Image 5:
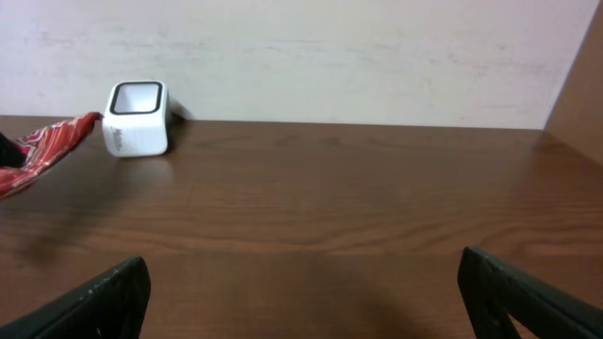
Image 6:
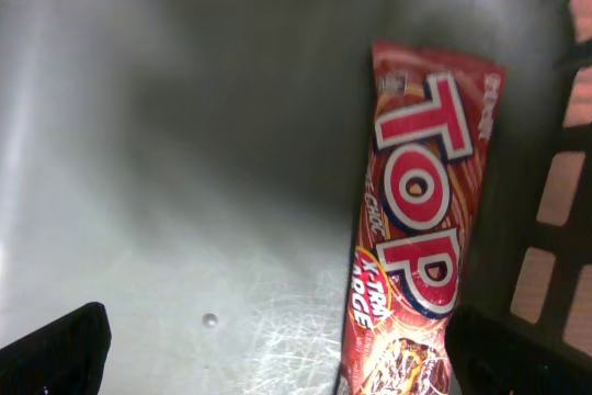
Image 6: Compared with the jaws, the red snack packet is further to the right in the image.
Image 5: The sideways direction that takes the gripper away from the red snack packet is right.
